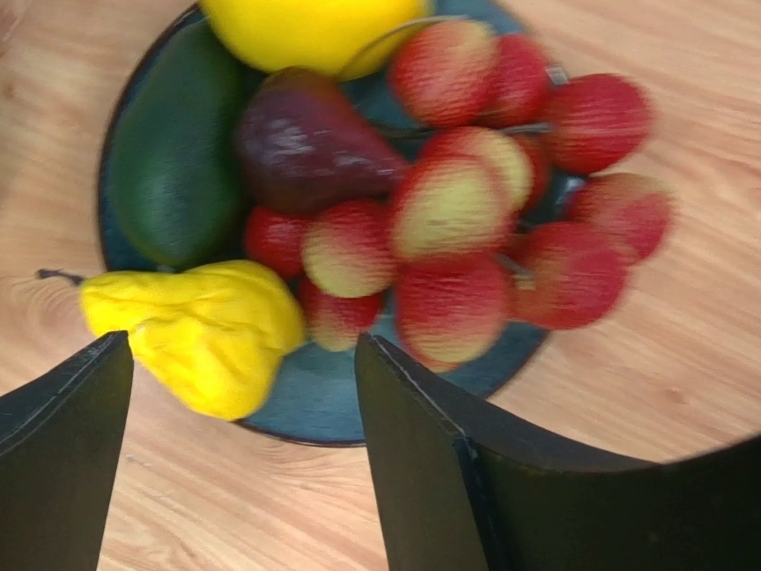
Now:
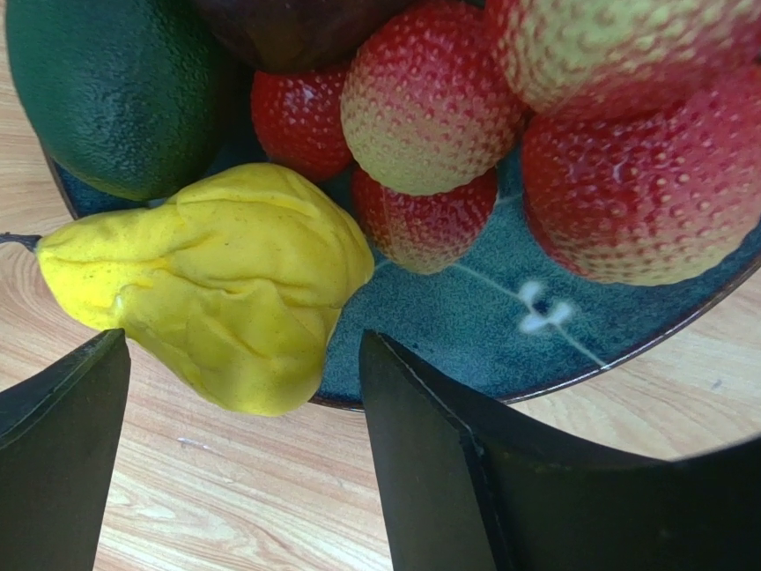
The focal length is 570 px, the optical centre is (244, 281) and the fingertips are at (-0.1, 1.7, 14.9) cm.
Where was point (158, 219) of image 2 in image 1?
[183, 281]
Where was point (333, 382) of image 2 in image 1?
[260, 416]
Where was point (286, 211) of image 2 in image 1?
[264, 291]
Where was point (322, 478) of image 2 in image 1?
[232, 499]
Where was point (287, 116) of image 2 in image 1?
[270, 237]
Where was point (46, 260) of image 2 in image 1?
[88, 293]
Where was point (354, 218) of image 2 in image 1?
[300, 304]
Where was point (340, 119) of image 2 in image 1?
[302, 246]
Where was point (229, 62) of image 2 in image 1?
[244, 198]
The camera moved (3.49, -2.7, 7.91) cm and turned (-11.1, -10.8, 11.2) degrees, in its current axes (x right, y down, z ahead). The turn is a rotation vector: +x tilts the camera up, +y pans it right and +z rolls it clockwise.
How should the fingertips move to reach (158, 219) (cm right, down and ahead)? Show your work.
Match in image 1: (183, 281)
Lens distortion: small
Corrected for the turn = (183, 281) rotated by (11.1, 10.8, -11.2) degrees = (281, 171)
Shift in x = 281 - 158 = 123 px
Pixels from centre = 281 - 244 = 37 px
Depth = (focal length · move right - pixels from centre · move ahead) / shift = (570 · 3.49 - 37 · 7.91) / 123 = (1989.3 - 292.67) / 123 = 1696.63 / 123 = 13.8 cm
Right of the camera = (x - centre x) · depth / focal length = (158 - 244) · 13.8 / 570 = -2.1 cm
Down from the camera = (y - centre y) · depth / focal length = (219 - 281) · 13.8 / 570 = -1.5 cm
Offset = (right, down, depth) - fingertips = (-2.1, -1.5, 13.8) - (-0.1, 1.7, 14.9) = (-2.0, -3.2, -1.1) cm
Between the fingers? no
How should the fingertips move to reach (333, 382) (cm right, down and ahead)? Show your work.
Match in image 1: (260, 416)
Lens distortion: small
Corrected for the turn = (260, 416) rotated by (11.1, 10.8, -11.2) degrees = (383, 289)
Shift in y = 289 - 382 = -93 px
Pixels from centre = 289 - 281 = 8 px
Depth = (focal length · move down - pixels from centre · move ahead) / shift = (570 · (-2.7) - 8 · 7.91) / (-93) = (-1539 - 63.28) / (-93) = -1602.28 / (-93) = 17.2 cm
Right of the camera = (x - centre x) · depth / focal length = (333 - 244) · 17.2 / 570 = 2.7 cm
Down from the camera = (y - centre y) · depth / focal length = (382 - 281) · 17.2 / 570 = 3.0 cm
Offset = (right, down, depth) - fingertips = (2.7, 3.0, 17.2) - (-0.1, 1.7, 14.9) = (2.8, 1.3, 2.3) cm
Between the fingers? no
